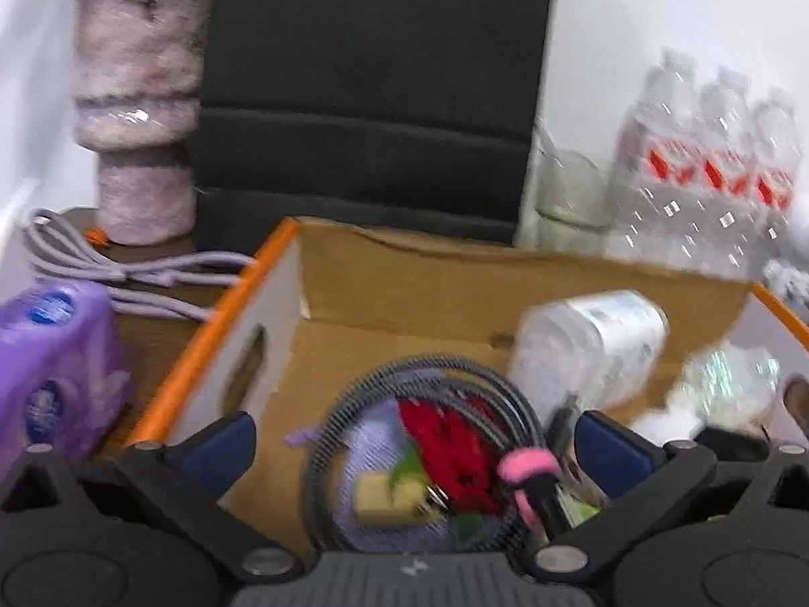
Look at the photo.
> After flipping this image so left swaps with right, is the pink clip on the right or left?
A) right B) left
B
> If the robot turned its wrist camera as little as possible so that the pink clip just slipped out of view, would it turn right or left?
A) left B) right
A
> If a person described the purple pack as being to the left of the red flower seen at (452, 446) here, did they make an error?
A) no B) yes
A
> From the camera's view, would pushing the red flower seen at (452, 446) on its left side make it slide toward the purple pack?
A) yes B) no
B
